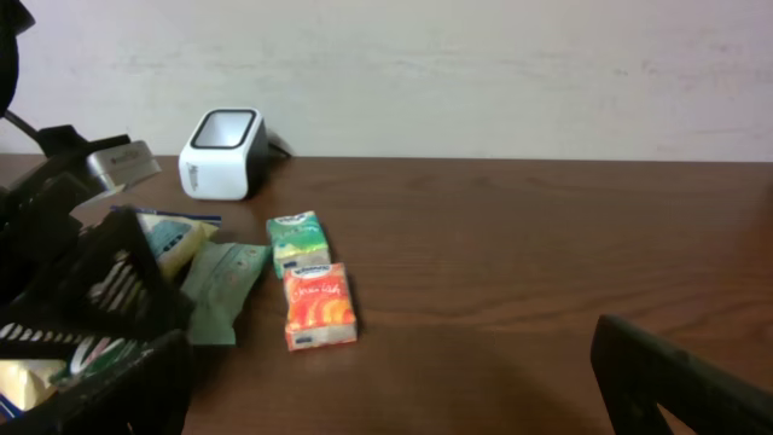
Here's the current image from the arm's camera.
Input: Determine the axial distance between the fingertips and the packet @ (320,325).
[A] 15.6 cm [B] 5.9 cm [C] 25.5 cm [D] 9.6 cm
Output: A
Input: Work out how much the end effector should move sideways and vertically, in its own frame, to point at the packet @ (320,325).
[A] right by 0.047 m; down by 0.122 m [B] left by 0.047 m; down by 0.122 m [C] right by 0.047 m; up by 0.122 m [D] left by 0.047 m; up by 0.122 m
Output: B
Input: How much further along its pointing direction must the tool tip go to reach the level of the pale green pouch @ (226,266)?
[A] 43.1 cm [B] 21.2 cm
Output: B
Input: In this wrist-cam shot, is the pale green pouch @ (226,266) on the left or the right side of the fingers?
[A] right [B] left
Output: B
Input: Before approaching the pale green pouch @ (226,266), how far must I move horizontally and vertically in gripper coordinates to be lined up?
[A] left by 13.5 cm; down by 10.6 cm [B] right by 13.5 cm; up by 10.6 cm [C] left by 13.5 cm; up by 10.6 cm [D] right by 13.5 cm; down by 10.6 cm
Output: A
